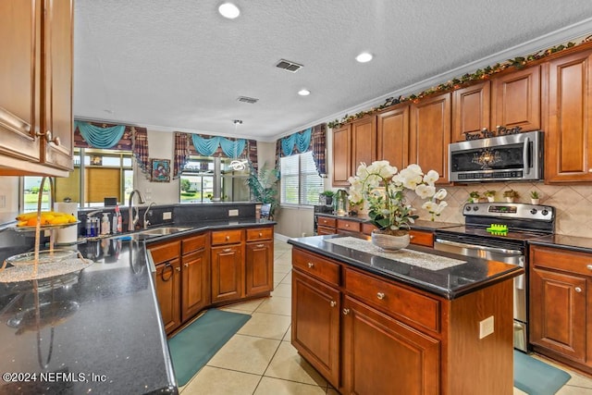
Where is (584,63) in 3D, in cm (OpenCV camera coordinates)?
(226, -105, 224)

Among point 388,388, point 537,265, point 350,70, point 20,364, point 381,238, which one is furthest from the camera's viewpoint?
point 350,70

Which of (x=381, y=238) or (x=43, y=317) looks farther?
(x=381, y=238)

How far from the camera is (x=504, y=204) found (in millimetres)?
2863

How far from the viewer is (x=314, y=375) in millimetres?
2031

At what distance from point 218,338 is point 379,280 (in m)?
1.78

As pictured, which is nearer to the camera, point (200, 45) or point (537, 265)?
point (537, 265)

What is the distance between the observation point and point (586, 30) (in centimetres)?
234

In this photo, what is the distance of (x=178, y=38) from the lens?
259cm

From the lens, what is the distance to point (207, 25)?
2.39m

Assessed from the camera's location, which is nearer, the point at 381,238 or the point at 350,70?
the point at 381,238

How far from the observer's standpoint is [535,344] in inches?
89.4

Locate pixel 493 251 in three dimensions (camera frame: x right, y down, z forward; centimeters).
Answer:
(170, 46, 245)

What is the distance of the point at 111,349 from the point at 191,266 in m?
2.20

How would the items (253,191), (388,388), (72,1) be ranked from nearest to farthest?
(72,1), (388,388), (253,191)

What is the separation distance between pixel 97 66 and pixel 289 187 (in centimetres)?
437

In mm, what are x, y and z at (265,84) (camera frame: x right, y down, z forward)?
(-394, -1480, 3736)

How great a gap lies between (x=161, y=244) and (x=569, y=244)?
123 inches

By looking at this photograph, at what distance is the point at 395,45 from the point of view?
2.73 meters

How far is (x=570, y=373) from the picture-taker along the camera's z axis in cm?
208

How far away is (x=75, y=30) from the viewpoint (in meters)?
2.46

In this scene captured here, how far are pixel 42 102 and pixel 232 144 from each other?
6.22 metres

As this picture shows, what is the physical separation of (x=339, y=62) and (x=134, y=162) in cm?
482
